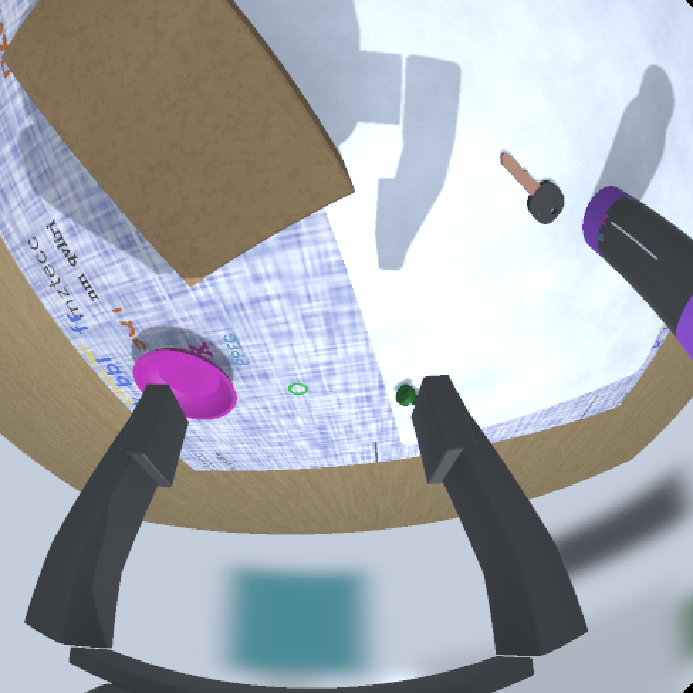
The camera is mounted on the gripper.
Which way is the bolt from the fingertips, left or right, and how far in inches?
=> Right 2.8 in.
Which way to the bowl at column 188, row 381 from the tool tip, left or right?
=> Left.
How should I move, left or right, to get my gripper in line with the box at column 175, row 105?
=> Left.
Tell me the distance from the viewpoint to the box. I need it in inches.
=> Roughly 2.3 in.
